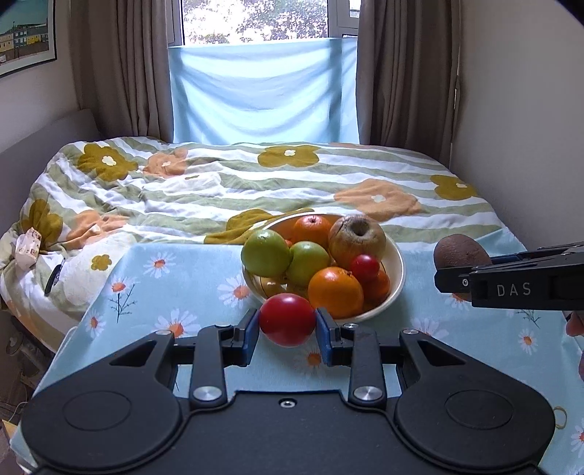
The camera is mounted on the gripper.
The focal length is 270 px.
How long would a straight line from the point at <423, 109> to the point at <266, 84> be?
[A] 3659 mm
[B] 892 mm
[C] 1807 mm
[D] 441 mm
[B]
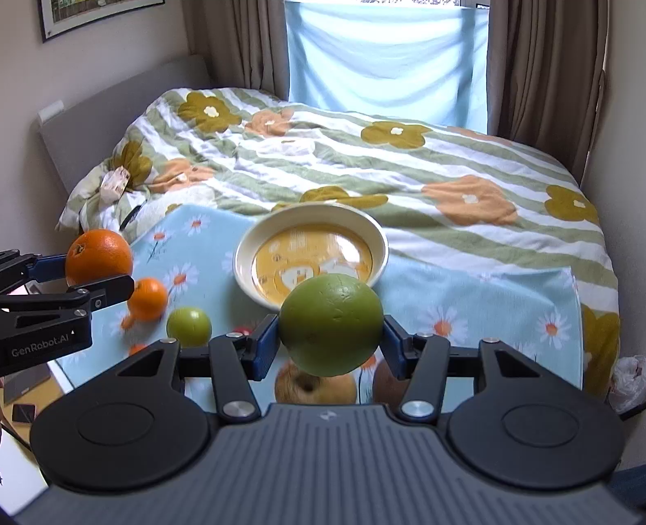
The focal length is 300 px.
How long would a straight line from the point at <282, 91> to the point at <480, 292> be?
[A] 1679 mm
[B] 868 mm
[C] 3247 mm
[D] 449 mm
[A]
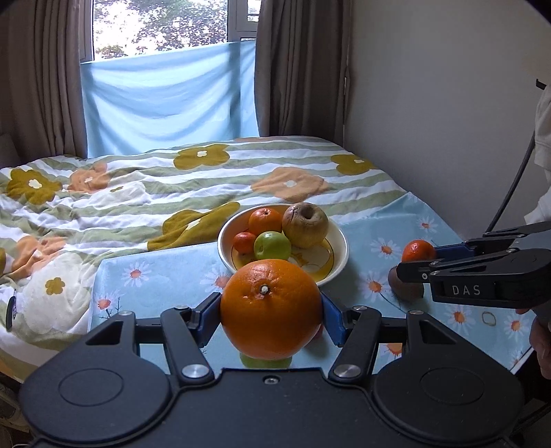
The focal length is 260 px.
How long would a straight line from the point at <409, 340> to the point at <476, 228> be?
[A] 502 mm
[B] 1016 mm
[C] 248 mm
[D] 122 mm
[B]
